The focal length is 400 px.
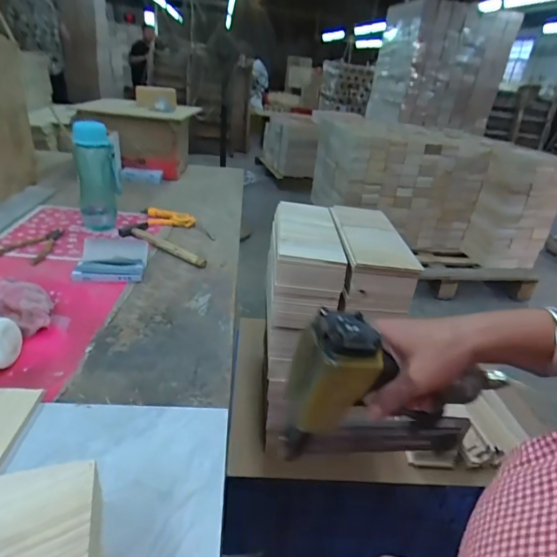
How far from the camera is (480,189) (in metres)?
2.342

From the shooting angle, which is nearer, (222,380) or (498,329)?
(498,329)

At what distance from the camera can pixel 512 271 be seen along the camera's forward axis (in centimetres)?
226.9

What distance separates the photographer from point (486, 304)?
2238 mm

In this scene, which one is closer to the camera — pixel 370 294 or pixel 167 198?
pixel 370 294

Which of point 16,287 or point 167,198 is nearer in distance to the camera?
point 16,287

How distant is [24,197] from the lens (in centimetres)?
105.2

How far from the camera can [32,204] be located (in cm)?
105.6

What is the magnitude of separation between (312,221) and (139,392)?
1.350 ft

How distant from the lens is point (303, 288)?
595mm

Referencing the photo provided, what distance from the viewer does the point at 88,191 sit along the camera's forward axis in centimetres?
92.9

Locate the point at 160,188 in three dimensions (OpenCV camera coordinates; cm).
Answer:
(-38.0, -29.1, 128.0)

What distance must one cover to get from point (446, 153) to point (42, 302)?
7.206 feet

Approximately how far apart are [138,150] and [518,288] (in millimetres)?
2148

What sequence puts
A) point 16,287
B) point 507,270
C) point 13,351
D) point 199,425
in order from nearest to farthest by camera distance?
point 199,425
point 13,351
point 16,287
point 507,270

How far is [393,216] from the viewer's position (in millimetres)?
2430

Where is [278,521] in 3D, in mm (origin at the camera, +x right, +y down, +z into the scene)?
(-1, 543, 889)

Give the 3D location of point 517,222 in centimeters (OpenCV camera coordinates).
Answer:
(127.9, -29.9, 213.3)

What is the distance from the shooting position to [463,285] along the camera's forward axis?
7.145 ft

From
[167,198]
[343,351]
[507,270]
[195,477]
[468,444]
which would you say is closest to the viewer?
[343,351]

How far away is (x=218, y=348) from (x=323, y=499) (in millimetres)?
514

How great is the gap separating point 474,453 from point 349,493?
281 mm

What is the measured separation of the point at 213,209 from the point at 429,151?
62.49 inches
